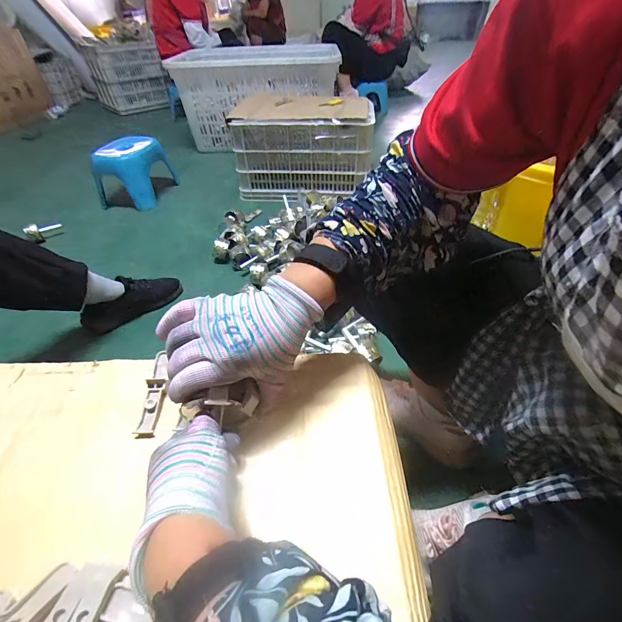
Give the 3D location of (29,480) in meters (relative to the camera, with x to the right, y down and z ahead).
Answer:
(-0.259, 0.156, 0.303)

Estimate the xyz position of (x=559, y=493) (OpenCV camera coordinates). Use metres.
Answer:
(0.214, 0.158, 0.285)

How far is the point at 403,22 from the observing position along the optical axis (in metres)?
2.071

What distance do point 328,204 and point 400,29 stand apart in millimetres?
1773

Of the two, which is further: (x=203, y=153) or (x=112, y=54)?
(x=112, y=54)

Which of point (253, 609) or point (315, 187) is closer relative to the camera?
point (253, 609)

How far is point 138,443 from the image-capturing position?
0.322 m

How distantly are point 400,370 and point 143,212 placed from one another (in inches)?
50.60

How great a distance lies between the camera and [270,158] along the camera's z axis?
1219 millimetres

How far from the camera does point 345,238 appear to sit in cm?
30.7

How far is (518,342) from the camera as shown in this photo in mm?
382

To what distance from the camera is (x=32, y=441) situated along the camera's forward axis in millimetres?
330

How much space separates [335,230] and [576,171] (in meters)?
0.179

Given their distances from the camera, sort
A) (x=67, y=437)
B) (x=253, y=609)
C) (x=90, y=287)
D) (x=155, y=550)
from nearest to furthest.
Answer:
(x=253, y=609), (x=155, y=550), (x=67, y=437), (x=90, y=287)

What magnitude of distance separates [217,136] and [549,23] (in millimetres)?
1759

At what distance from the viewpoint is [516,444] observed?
33.8cm

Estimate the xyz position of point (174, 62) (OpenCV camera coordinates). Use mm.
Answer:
(-590, -1075, 1430)

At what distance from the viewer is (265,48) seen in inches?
71.54

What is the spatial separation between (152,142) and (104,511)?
1316 mm

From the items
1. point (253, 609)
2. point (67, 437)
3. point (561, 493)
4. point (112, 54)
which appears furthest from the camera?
point (112, 54)

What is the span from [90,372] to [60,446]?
87 millimetres

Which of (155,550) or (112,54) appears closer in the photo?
(155,550)

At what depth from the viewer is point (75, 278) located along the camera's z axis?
0.706 metres
